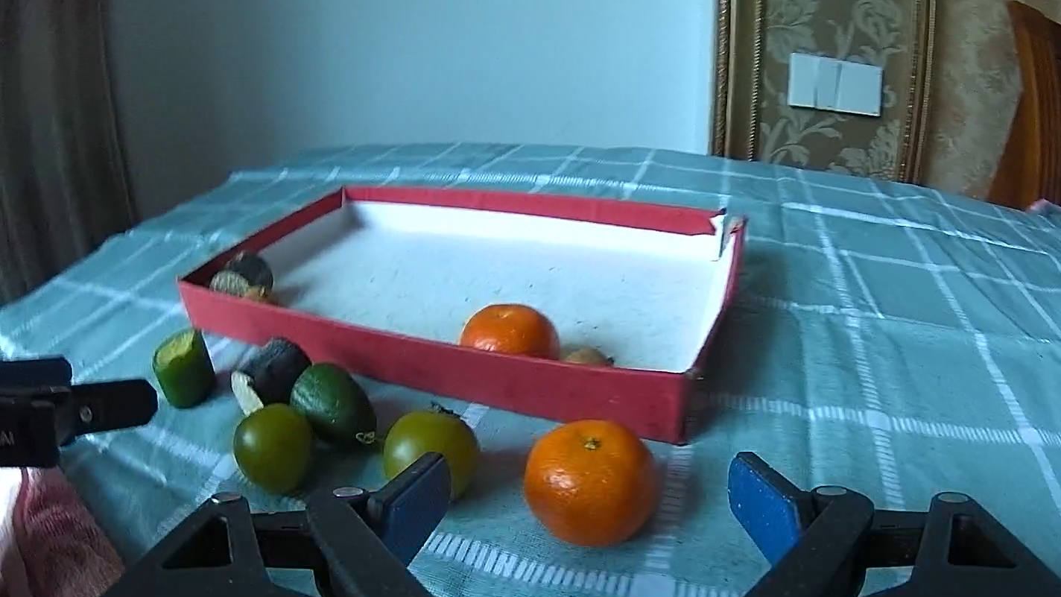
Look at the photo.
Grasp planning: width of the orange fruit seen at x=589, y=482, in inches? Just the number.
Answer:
1.7
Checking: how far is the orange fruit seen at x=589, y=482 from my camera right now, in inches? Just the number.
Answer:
6.4
